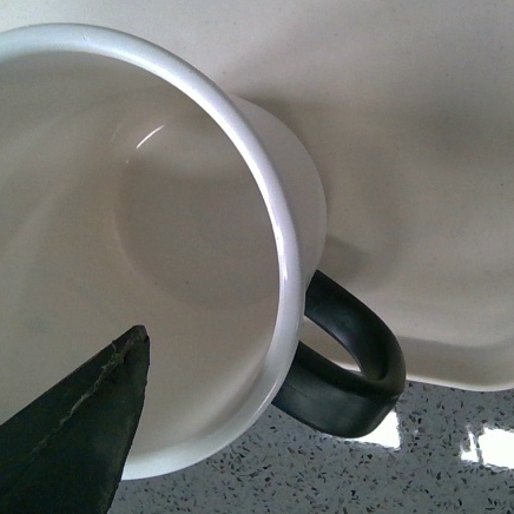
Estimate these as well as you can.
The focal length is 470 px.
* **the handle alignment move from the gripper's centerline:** 0.1 cm to the right and 1.6 cm down
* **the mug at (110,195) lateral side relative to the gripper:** Left
